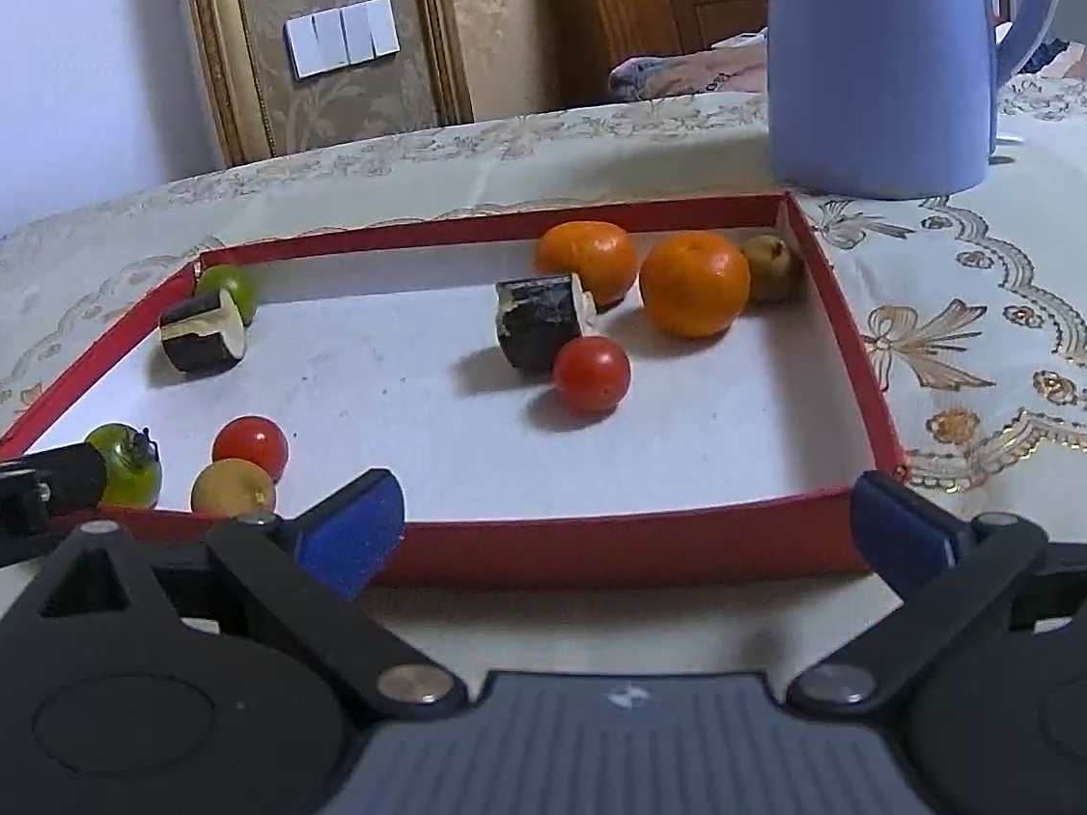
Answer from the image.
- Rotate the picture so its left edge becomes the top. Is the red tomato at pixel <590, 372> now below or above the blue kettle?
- above
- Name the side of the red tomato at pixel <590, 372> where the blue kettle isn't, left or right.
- left
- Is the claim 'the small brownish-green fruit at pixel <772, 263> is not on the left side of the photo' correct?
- yes
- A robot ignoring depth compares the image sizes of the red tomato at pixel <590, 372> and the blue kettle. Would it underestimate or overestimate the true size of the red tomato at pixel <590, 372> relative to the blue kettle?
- overestimate
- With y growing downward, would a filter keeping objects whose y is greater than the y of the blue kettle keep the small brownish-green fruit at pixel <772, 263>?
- yes
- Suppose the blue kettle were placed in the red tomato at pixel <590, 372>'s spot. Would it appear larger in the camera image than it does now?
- yes
